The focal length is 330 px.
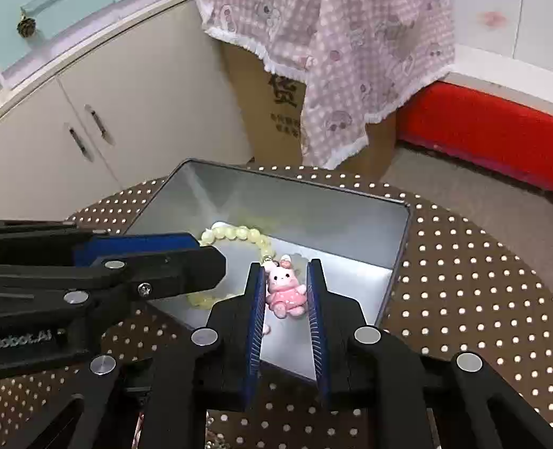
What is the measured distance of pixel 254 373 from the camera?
7.8cm

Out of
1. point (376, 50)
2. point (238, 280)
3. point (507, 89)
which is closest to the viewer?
point (238, 280)

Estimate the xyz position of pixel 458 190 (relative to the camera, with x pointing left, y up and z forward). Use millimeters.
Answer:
(-682, 116, 1095)

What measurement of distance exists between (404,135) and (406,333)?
1180 mm

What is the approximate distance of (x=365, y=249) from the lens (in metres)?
0.193

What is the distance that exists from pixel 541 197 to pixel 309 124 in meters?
1.001

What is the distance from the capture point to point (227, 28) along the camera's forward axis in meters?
0.785

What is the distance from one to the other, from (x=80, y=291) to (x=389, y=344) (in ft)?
0.280

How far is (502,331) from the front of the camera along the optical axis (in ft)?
0.518

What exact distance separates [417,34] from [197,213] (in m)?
0.943

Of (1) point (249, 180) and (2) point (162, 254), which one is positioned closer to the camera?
(2) point (162, 254)

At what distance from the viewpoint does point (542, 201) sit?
3.154 feet

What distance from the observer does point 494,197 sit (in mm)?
1034

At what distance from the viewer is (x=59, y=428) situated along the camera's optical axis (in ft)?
0.162

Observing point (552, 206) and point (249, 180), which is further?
point (552, 206)

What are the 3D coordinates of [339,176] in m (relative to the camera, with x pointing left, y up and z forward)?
(-0.051, 0.039, 0.265)

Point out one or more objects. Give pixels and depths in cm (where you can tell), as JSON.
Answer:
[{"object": "pink bunny charm", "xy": [283, 289], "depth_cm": 12.9}, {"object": "silver metal tin", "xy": [400, 235]}, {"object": "pale yellow-green bead bracelet", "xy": [235, 235]}]

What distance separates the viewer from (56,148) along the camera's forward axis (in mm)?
664
